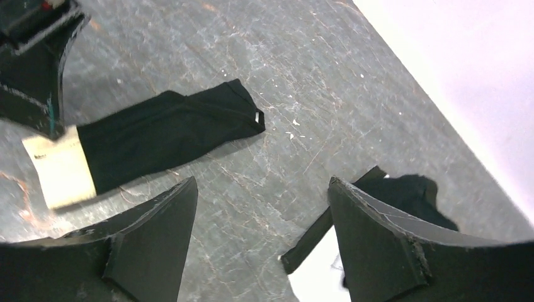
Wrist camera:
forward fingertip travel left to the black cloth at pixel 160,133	0.102 meters.
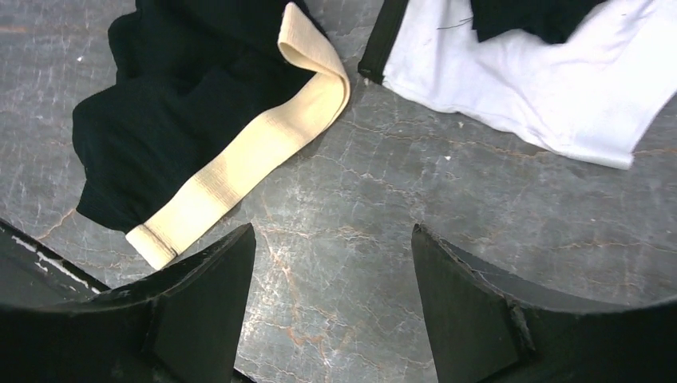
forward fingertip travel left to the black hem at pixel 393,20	0.166 meters.
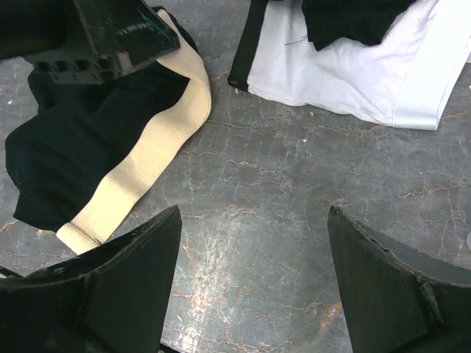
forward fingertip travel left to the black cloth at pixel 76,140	0.120 meters.
